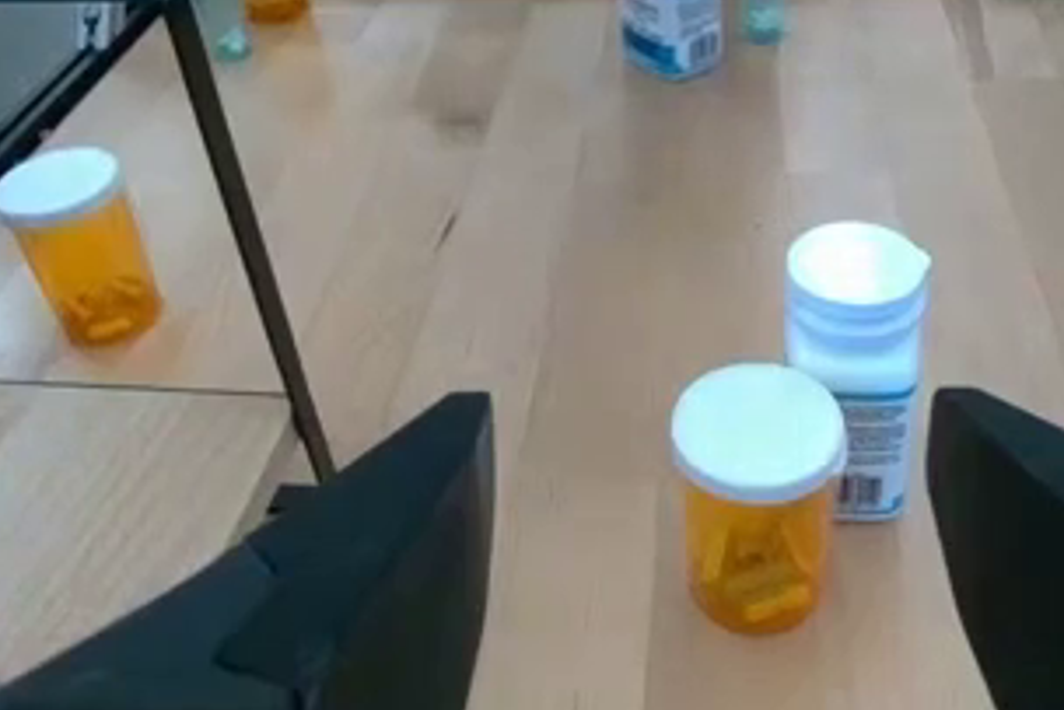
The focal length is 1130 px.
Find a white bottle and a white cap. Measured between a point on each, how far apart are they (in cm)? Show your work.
White bottle: at (859, 267), depth ≈ 31.7 cm
White cap: at (757, 431), depth ≈ 29.2 cm
Gap across the image ≈ 5.2 cm
Depth gap = 31.7 − 29.2 = 2.5 cm
Total distance = √(gap across the image² + depth gap²) = √(5.2² + 2.5²) = 5.8 cm
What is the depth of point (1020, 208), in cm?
47.5
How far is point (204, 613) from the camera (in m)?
0.06
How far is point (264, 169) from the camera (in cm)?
54.1
